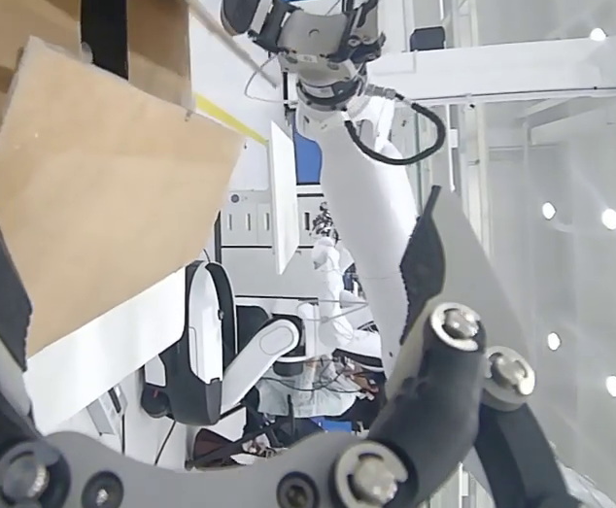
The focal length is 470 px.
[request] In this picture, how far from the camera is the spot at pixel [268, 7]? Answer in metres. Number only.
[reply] 0.381
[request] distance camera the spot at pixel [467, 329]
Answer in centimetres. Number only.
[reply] 9.2
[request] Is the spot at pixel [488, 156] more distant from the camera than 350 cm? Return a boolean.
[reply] True
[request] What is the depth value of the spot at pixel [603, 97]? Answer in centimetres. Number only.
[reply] 584.7
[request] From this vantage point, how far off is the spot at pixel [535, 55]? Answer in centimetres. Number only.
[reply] 541.3
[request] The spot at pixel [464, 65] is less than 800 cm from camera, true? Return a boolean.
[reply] True
